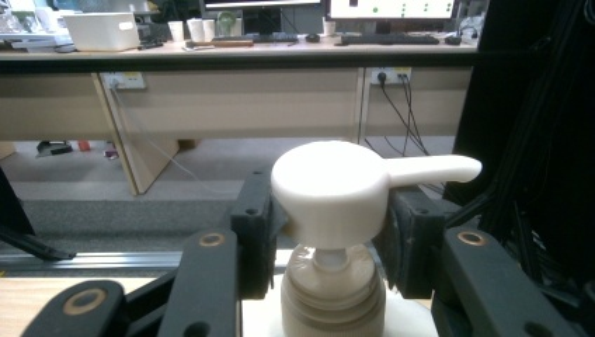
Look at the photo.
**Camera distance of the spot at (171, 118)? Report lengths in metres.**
approx. 1.46 meters

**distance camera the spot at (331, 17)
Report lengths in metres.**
approx. 1.53 meters

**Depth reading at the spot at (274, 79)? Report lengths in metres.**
approx. 1.37 meters

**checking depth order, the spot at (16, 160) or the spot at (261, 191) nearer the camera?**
the spot at (261, 191)

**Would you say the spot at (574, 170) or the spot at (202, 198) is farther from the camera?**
the spot at (202, 198)

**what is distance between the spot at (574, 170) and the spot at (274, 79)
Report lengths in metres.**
approx. 1.13 meters

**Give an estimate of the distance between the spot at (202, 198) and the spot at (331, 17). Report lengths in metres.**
approx. 1.15 meters

